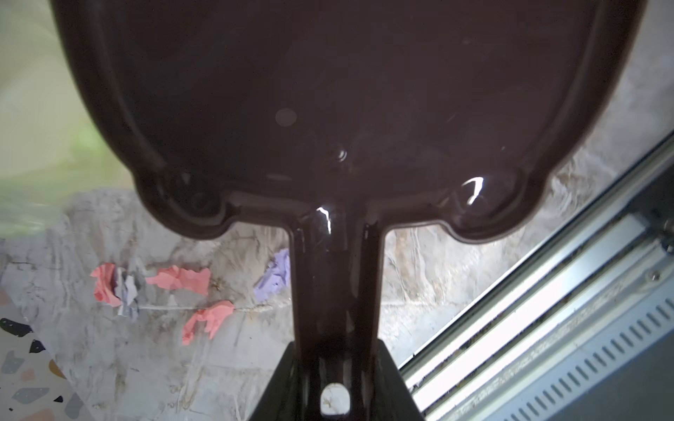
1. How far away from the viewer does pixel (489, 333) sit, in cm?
28.3 centimetres
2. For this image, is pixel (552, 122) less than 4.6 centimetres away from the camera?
no
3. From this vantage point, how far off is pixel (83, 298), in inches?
15.5 inches
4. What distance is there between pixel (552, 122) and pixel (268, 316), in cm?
34.2 centimetres
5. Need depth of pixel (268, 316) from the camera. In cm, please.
33.4 centimetres
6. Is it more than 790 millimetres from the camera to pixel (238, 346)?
no
